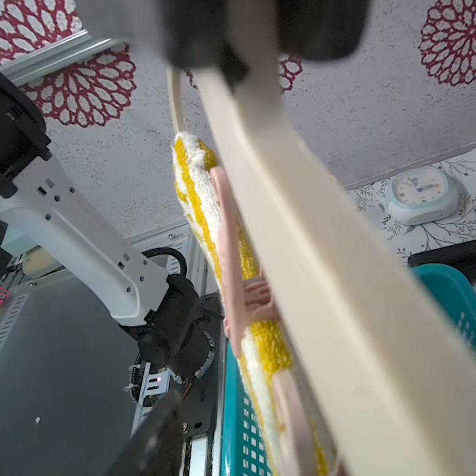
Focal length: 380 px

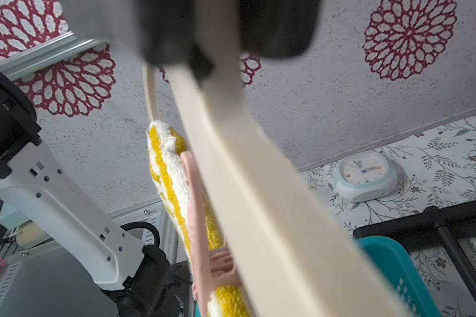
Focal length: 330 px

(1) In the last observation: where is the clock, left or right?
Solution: right
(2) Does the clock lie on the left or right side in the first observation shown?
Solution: right
